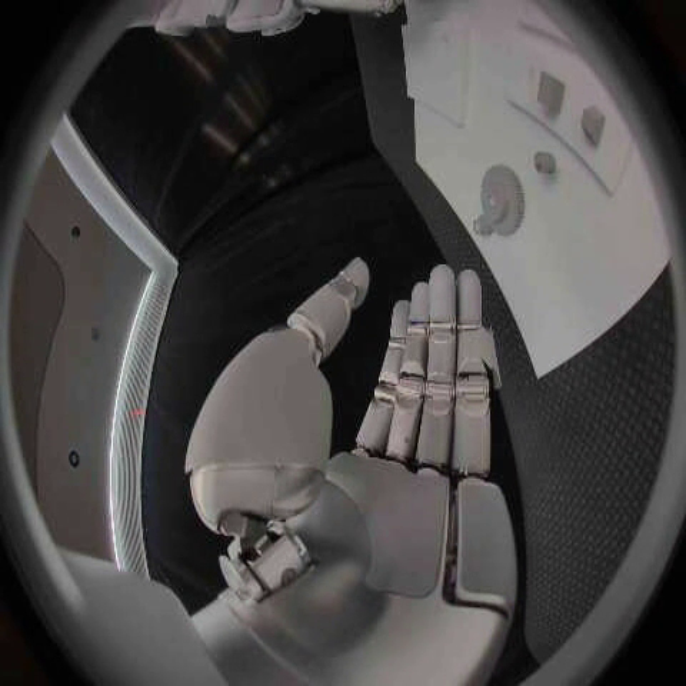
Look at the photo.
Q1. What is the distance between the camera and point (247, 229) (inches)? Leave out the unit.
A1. 51.5

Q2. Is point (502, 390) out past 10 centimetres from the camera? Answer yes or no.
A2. yes

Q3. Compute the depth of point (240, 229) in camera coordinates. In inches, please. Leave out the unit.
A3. 52.8

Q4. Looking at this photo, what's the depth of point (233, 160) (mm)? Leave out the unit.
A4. 1009

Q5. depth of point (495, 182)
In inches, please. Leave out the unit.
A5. 5.3

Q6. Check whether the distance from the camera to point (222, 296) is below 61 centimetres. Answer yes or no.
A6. no

